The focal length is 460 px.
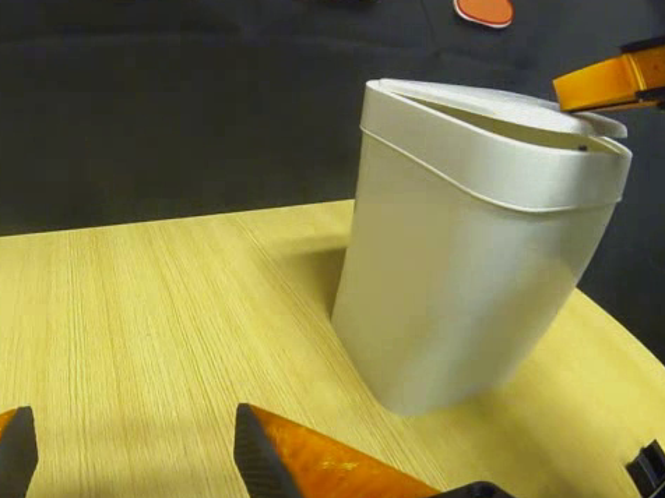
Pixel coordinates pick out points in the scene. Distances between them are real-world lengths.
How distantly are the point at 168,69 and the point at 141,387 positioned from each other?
0.388 metres

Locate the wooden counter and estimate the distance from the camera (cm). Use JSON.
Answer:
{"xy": [108, 325], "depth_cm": 41.2}

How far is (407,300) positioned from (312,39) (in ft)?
1.242

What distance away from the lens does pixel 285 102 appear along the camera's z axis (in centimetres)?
55.3

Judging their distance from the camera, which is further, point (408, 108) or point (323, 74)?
point (323, 74)

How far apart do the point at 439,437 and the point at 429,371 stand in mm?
85

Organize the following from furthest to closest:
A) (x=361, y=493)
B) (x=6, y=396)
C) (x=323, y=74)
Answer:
1. (x=323, y=74)
2. (x=6, y=396)
3. (x=361, y=493)

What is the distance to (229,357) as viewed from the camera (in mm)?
419

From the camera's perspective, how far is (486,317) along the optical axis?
1.065 ft

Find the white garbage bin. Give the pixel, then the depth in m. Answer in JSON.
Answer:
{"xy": [472, 255], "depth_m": 0.299}

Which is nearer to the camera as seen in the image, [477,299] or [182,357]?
[477,299]

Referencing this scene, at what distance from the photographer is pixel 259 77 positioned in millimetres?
511

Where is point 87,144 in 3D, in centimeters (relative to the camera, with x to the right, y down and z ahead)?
(-27.7, -14.2, 44.7)

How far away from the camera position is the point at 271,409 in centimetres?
37.9

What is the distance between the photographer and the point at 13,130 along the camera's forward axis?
0.383 metres

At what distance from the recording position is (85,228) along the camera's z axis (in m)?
0.525

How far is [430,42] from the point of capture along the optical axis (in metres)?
0.603

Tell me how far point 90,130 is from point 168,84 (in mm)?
111

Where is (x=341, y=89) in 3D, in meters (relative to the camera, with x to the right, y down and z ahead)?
(0.027, -0.241, 0.587)
